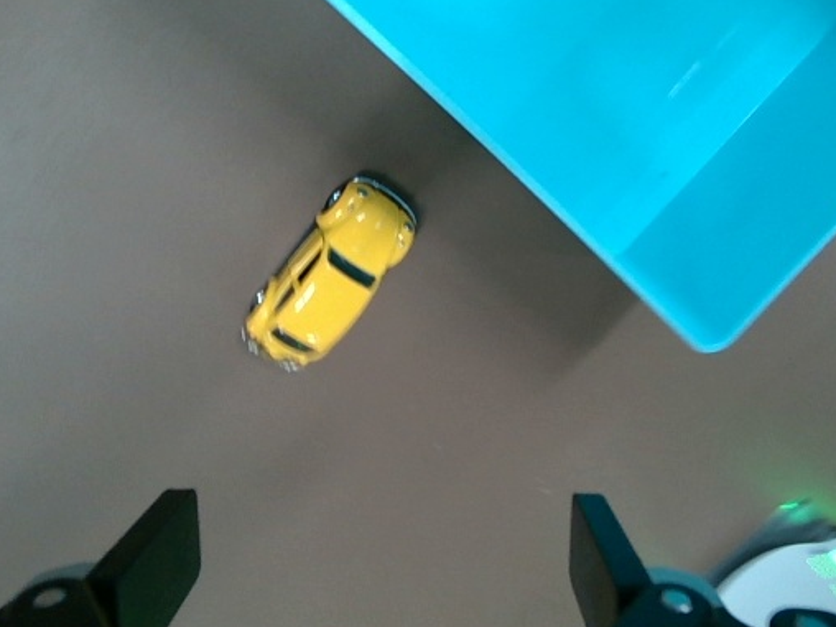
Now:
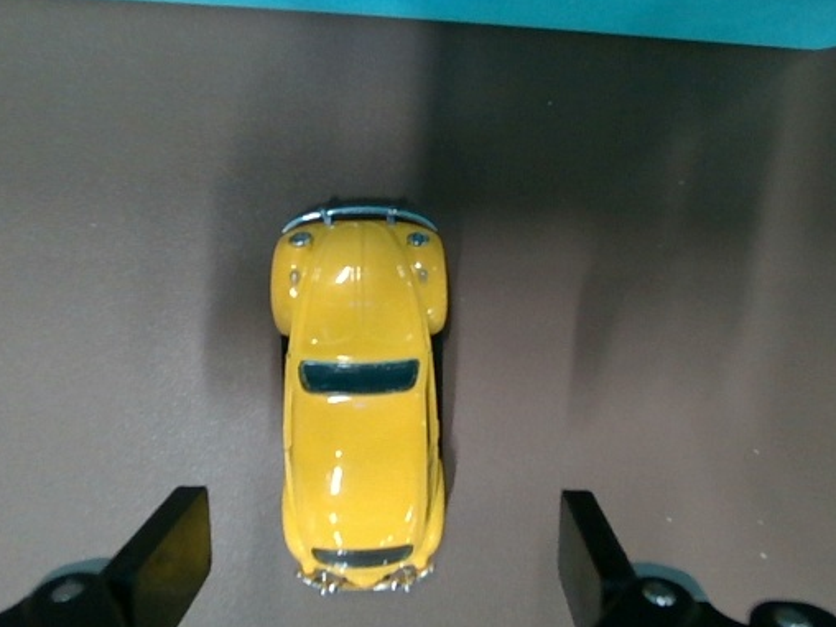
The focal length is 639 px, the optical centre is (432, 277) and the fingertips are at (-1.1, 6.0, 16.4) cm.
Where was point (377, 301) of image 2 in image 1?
[376, 241]
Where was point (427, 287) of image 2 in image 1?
[398, 248]
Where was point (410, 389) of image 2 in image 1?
[367, 287]
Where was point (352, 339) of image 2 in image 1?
[360, 251]
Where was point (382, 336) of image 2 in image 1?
[370, 258]
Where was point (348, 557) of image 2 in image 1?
[281, 335]
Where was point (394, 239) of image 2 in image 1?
[399, 219]
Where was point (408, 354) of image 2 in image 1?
[374, 272]
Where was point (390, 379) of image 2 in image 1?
[362, 278]
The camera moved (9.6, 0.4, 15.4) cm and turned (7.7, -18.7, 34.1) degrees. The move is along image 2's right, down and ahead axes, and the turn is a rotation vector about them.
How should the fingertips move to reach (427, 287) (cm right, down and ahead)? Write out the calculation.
Same point in image 1: (398, 248)
Lens distortion: small
With the camera's turn undone = (398, 248) rotated by (-7.7, 18.7, -34.1) degrees = (614, 293)
Disparity in x = 614 − 427 = 187 px
Pixels from centre = 614 − 432 = 182 px
Depth = (focal length × move right − pixels from centre × move ahead) ÷ disparity = (639 × 9.6 − 182 × 15.4) ÷ 187 = (6134.4 − 2802.8) ÷ 187 = 3331.6 ÷ 187 = 17.8 cm
Right of the camera = (x − centre x) × depth ÷ focal length = (427 − 432) × 17.8 ÷ 639 = -0.1 cm
Down from the camera = (y − centre y) × depth ÷ focal length = (287 − 277) × 17.8 ÷ 639 = 0.3 cm
From the fingertips = (right, down, depth) − fingertips = (-0.1, 0.3, 17.8) − (-1.1, 6.0, 16.4) = (1.0, -5.7, 1.4) cm
Would the fingertips close on that exact spot? no
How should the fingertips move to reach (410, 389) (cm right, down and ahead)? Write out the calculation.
Same point in image 1: (367, 287)
Lens distortion: small
With the camera's turn undone = (367, 287) rotated by (-7.7, 18.7, -34.1) degrees = (610, 344)
Disparity in x = 610 − 410 = 200 px
Pixels from centre = 610 − 432 = 178 px
Depth = (focal length × move right − pixels from centre × move ahead) ÷ disparity = (639 × 9.6 − 178 × 15.4) ÷ 200 = (6134.4 − 2741.2) ÷ 200 = 3393.2 ÷ 200 = 17.0 cm
Right of the camera = (x − centre x) × depth ÷ focal length = (410 − 432) × 17.0 ÷ 639 = -0.6 cm
Down from the camera = (y − centre y) × depth ÷ focal length = (389 − 277) × 17.0 ÷ 639 = 3.0 cm
From the fingertips = (right, down, depth) − fingertips = (-0.6, 3.0, 17.0) − (-1.1, 6.0, 16.4) = (0.5, -3.0, 0.6) cm
Would the fingertips close on that exact spot? no
